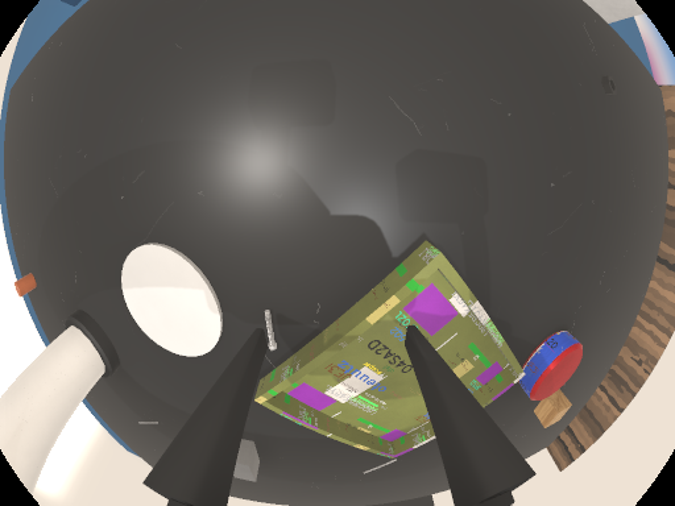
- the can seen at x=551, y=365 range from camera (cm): 15.6
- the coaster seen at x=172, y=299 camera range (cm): 15.1
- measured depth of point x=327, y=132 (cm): 12.4
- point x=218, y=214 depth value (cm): 13.7
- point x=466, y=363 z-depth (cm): 18.0
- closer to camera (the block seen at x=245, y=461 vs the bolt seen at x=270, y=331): bolt
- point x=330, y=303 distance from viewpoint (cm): 15.8
